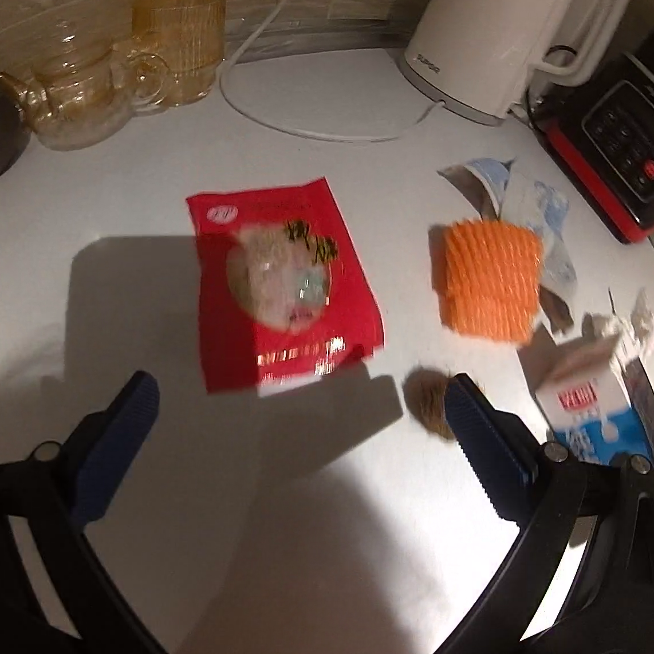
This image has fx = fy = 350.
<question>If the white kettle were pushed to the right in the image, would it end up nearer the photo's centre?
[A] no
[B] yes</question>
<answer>A</answer>
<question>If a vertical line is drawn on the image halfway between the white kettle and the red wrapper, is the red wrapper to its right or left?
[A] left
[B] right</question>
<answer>A</answer>
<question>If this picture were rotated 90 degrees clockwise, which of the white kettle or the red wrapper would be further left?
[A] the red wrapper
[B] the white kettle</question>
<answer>A</answer>
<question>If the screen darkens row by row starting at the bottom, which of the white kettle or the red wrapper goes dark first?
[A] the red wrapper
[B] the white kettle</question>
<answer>A</answer>
